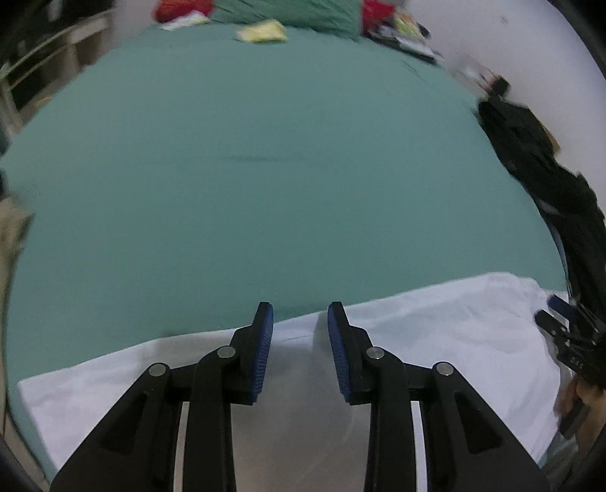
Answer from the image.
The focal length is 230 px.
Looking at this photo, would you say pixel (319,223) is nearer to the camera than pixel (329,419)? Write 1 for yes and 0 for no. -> 0
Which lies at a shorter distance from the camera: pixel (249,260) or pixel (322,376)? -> pixel (322,376)
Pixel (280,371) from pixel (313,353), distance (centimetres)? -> 2.0cm
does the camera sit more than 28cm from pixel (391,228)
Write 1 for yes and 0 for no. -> 0
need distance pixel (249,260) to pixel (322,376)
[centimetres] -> 7.6cm
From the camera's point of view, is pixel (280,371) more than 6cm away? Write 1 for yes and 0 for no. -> 1
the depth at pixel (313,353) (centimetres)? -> 11.3cm
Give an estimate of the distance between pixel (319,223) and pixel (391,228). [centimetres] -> 5.5cm
